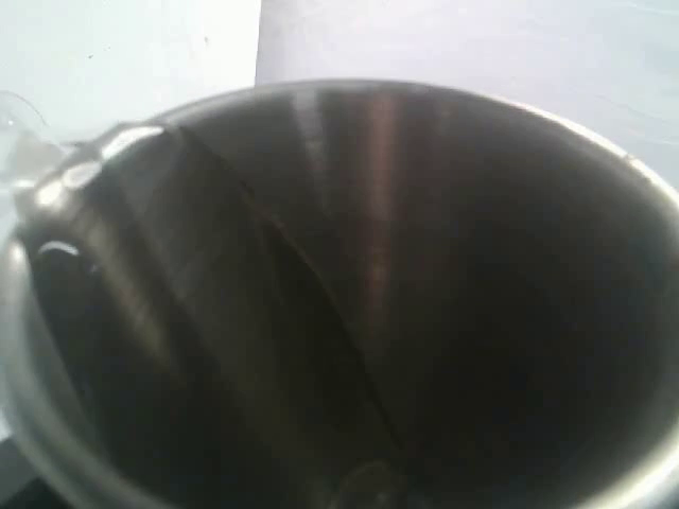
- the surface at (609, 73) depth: 55 cm
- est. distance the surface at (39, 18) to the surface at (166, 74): 14 cm
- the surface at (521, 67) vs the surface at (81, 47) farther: the surface at (521, 67)
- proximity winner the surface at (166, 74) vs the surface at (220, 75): the surface at (166, 74)
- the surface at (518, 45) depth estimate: 60 cm
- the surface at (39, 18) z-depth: 38 cm
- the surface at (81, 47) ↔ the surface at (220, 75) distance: 22 cm
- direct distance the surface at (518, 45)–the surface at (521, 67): 3 cm
